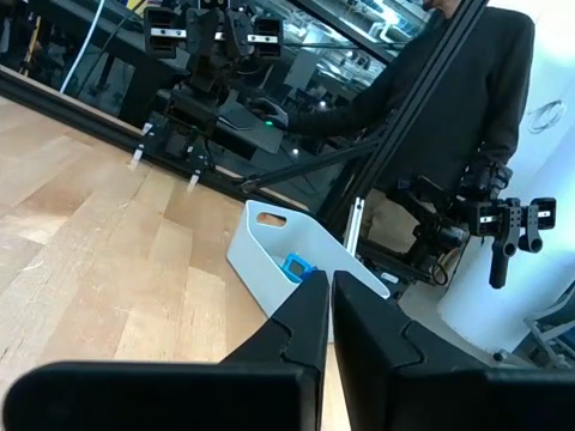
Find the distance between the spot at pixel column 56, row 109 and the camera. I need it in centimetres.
66.9 centimetres.
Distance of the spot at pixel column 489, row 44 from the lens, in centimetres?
84.8 centimetres.
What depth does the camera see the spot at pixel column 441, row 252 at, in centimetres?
89.6 centimetres.
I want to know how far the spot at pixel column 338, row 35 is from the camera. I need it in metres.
3.640 metres.
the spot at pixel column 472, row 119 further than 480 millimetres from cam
Yes.
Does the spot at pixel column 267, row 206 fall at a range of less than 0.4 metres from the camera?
No.
